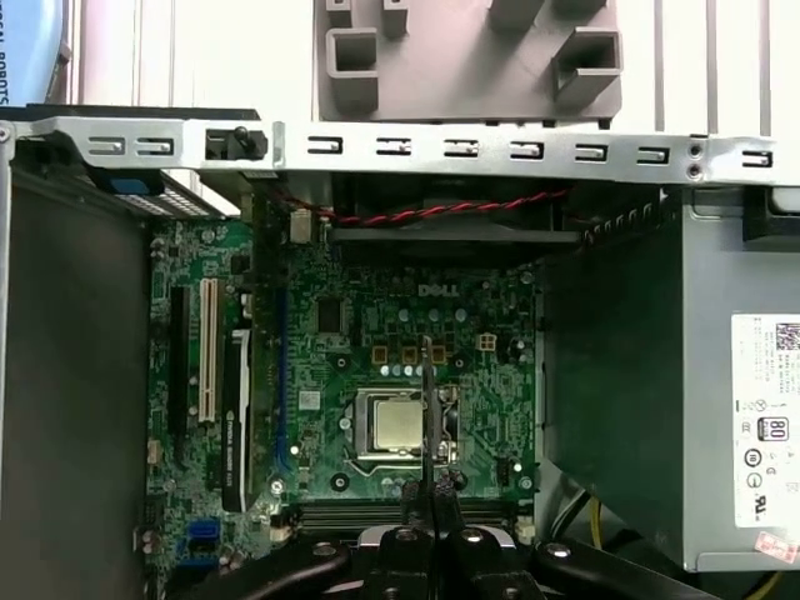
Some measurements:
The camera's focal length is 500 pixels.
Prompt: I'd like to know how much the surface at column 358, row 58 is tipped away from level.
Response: Approximately 74 degrees.

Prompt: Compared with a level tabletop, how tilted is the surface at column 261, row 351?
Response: Approximately 86 degrees.

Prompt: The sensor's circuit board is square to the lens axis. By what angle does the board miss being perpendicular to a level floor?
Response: Approximately 86 degrees.

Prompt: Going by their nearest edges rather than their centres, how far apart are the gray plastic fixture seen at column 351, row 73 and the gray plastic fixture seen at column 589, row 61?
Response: Approximately 115 millimetres.

